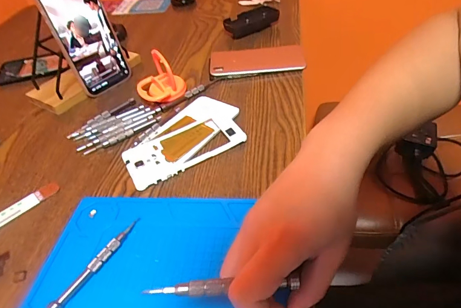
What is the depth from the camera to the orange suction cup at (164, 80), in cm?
49.0
